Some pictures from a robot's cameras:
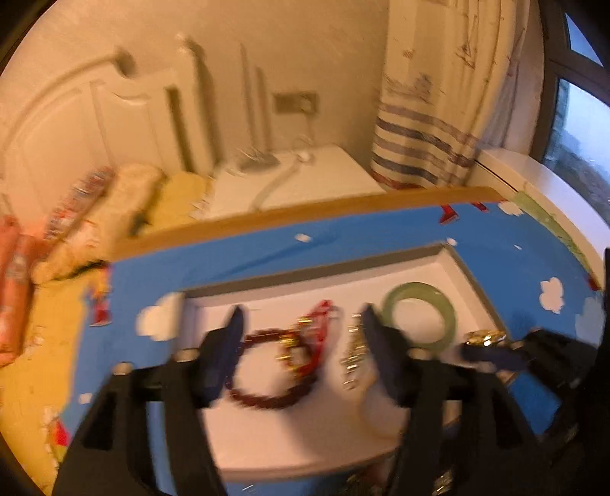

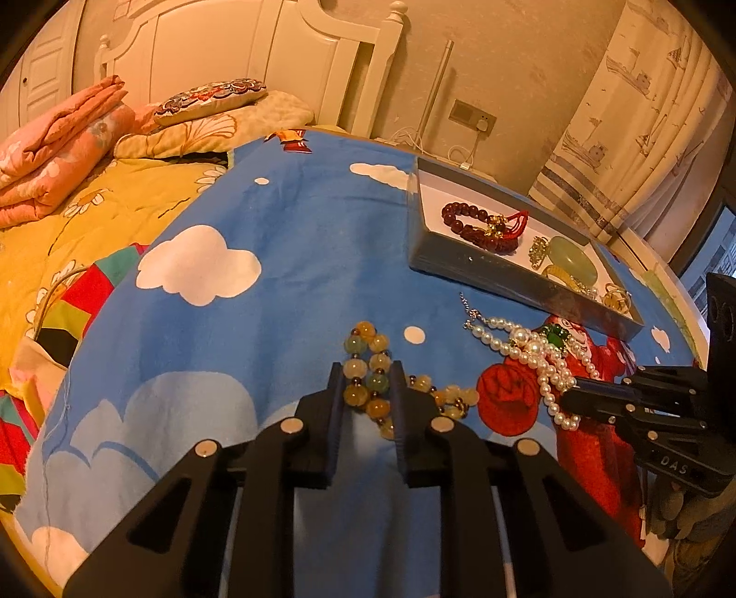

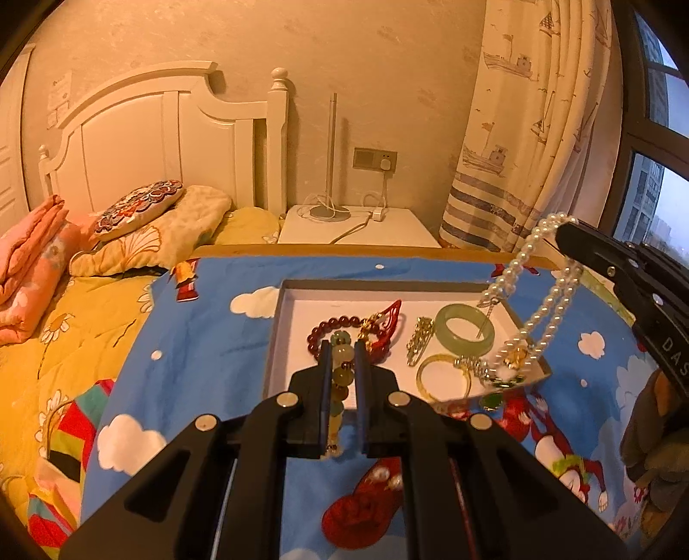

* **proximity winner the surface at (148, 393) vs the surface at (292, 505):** surface at (292, 505)
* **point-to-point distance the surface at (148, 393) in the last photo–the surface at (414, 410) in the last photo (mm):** 249
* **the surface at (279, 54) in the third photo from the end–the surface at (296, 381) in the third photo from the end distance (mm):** 942
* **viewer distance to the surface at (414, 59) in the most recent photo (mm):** 725
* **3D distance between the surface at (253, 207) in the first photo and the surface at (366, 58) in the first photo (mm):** 756
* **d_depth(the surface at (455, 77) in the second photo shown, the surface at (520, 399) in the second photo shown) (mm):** 602
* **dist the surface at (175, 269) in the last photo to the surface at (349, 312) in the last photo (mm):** 294
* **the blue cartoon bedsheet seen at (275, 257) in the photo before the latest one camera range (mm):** 170
